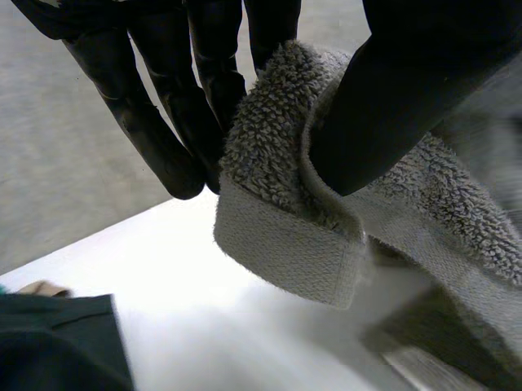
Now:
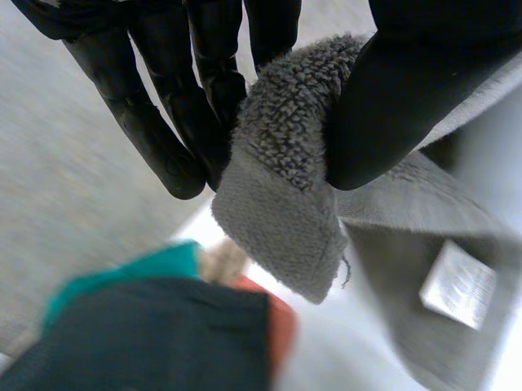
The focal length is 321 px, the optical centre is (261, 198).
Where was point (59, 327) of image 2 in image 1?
out of view
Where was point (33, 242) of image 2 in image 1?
out of view
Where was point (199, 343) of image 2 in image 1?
out of view
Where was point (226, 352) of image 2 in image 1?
out of view
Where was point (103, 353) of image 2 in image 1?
out of view
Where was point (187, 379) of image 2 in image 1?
out of view
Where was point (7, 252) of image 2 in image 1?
out of view
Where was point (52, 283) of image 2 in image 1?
out of view
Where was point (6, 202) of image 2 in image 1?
out of view
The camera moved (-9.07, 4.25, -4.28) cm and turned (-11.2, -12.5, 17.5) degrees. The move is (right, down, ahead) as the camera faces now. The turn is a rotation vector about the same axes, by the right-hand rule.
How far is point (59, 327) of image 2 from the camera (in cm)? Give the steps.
Match in image 1: out of view, so can't triangulate
Depth ≈ 28.9 cm
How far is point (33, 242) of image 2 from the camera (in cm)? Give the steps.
Match in image 1: out of view, so can't triangulate
Depth ≈ 56.6 cm
